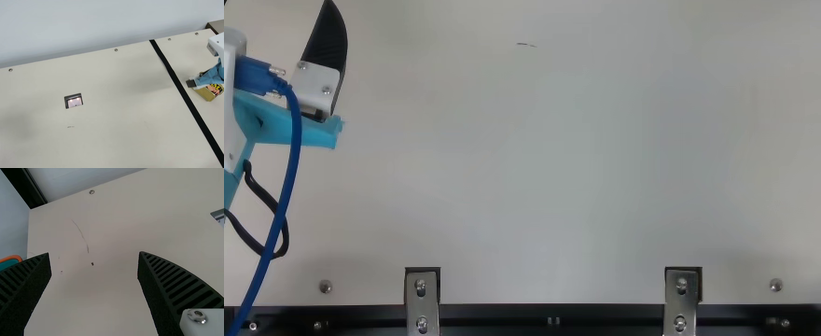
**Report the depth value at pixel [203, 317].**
6.7cm

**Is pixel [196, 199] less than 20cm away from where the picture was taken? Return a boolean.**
False

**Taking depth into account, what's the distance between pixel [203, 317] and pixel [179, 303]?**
1.7cm

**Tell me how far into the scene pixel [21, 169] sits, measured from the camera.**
34.5cm

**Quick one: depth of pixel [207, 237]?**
28.0cm

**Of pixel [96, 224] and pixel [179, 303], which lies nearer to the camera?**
Pixel [179, 303]

